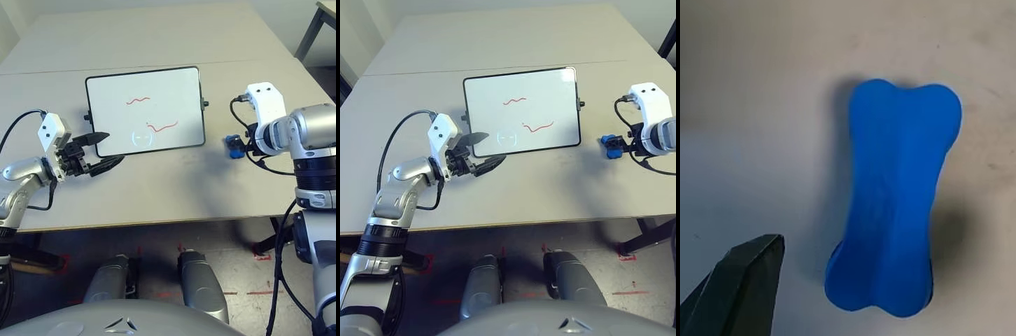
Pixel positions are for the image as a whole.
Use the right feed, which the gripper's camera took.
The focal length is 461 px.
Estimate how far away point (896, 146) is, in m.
0.133
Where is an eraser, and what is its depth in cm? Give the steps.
Position in the image: (894, 212)
Endpoints: (878, 306), (908, 88)
Size in pixels = √((908 - 878)² + (306 - 88)²) = 220 px
Real size ≈ 6.4 cm
Depth = focal length · real size / size in pixels = 461 · 6.4 / 220 = 13.4 cm
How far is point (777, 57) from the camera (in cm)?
14.8
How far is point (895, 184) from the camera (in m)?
0.134
